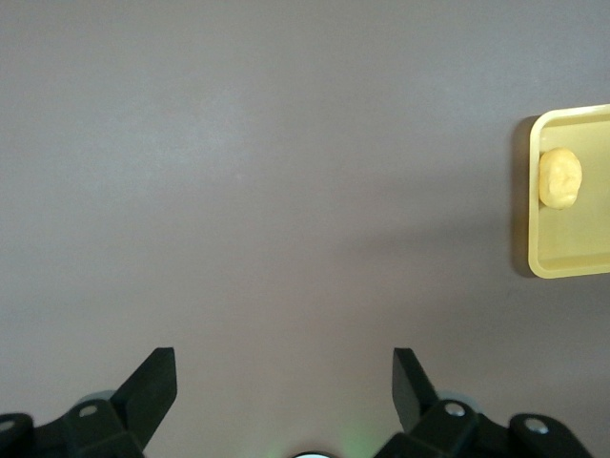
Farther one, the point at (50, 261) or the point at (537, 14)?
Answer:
the point at (50, 261)
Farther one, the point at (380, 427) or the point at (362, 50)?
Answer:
the point at (380, 427)
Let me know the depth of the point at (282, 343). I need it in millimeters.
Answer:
about 647mm
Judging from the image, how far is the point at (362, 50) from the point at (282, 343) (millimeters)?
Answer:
about 495mm
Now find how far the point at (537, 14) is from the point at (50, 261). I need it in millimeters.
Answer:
about 866mm
